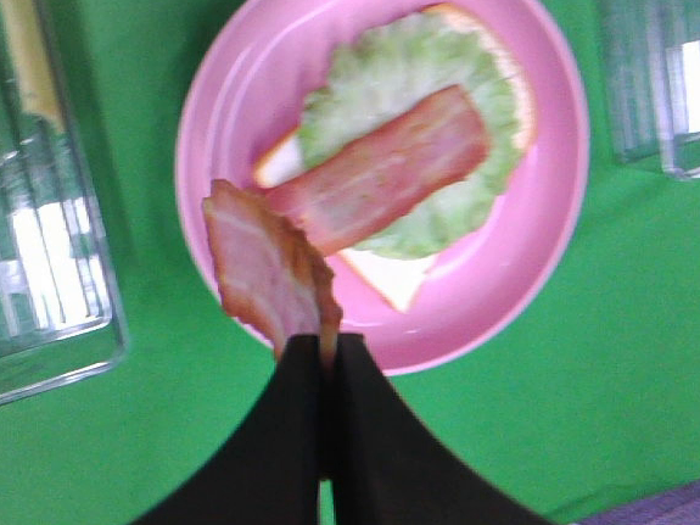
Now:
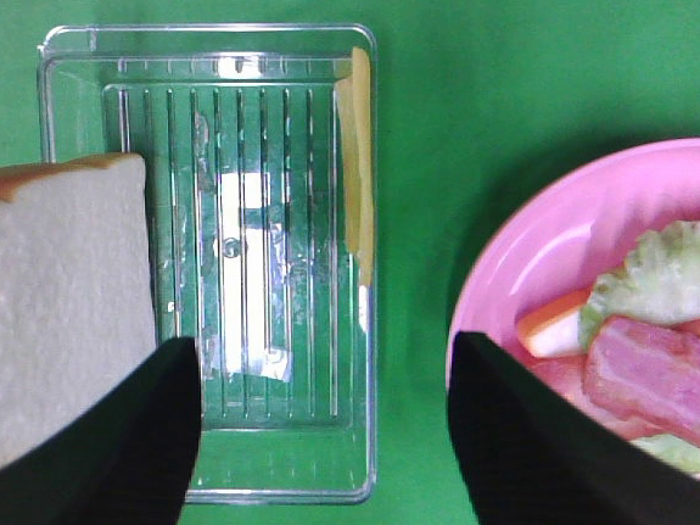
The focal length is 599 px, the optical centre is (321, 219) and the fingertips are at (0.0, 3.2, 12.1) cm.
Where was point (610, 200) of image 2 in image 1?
[308, 14]
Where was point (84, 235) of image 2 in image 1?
out of view
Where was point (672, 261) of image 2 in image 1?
[365, 67]
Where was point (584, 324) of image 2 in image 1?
[304, 144]
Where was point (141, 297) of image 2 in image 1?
out of view
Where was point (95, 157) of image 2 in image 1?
out of view
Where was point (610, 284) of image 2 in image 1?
[317, 101]
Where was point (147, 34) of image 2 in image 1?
out of view
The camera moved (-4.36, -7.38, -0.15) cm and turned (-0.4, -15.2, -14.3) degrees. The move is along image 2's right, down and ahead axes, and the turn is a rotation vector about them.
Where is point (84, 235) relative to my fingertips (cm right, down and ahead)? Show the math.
Same point in image 1: out of view, so can't triangulate
Estimated depth ≈ 22.7 cm
Right of the camera = (x − centre x) × depth / focal length = (84 − 321) × 22.7 / 599 = -9.0 cm
Down from the camera = (y − centre y) × depth / focal length = (235 − 219) × 22.7 / 599 = 0.6 cm
From the fingertips = (right, down, depth) − fingertips = (-9.0, 0.6, 22.7) − (0.0, 3.2, 12.1) = (-9.0, -2.6, 10.6) cm
Would the fingertips close on that exact spot? no
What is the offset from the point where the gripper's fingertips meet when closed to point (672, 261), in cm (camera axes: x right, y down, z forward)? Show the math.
Same point in image 1: (365, 67)
Lens distortion: small
With the camera's turn undone = (365, 67) rotated by (0.4, 15.2, 14.3) degrees = (571, 90)
Shift in y = 90 − 261 = -171 px
Pixels from centre = 90 − 219 = -129 px
Depth = (focal length × move down − pixels from centre × move ahead) / shift = (599 × (-7.38) − (-129) × (-0.15)) / (-171) = (-4420.62 − 19.35) / (-171) = -4439.97 / (-171) = 26.0 cm
Right of the camera ≈ 15.0 cm
Down from the camera ≈ 1.8 cm
From the fingertips = (right, down, depth) − fingertips = (15.0, 1.8, 26.0) − (0.0, 3.2, 12.1) = (15.0, -1.4, 13.9) cm
Would the fingertips close on that exact spot? no
